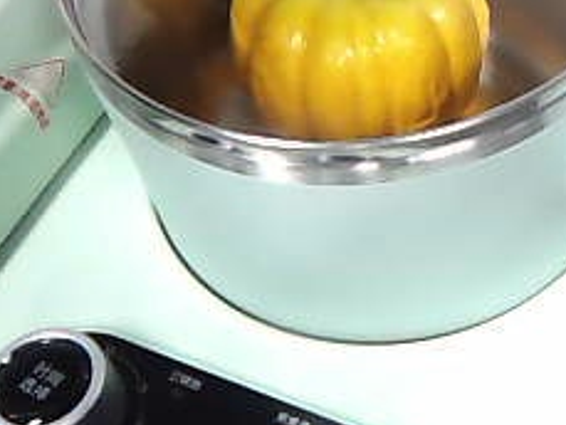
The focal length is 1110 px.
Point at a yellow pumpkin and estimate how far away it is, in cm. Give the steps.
Position in the image: (362, 35)
Opposite edges: (236, 47), (487, 15)
Span in pixels = √((487 - 236)² + (47 - 15)²) = 253 px
True span ≈ 7.7 cm
Distance = focal length · true span / span in pixels = 1110 · 7.7 / 253 = 33.8 cm
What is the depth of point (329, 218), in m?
0.269
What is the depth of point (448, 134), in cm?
24.9
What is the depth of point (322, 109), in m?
0.333
